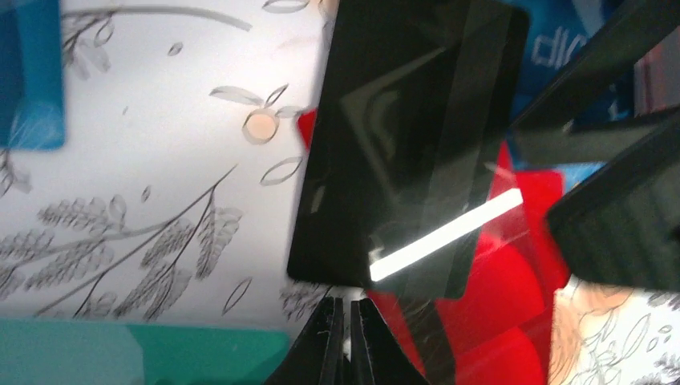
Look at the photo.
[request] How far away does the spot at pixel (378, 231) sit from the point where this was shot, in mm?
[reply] 95 mm
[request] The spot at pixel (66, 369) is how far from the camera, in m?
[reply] 0.078 m
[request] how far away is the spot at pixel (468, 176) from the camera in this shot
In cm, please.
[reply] 9.9 cm
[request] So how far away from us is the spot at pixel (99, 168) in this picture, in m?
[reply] 0.078 m
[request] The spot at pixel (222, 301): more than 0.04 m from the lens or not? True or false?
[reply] true
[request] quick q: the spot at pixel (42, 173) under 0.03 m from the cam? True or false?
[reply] false
